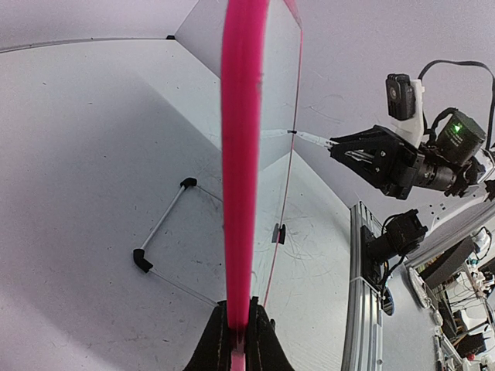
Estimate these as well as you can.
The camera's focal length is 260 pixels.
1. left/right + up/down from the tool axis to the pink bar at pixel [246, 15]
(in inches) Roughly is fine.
right 0, then up 4
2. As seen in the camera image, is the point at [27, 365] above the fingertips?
no
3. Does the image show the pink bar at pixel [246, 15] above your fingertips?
yes
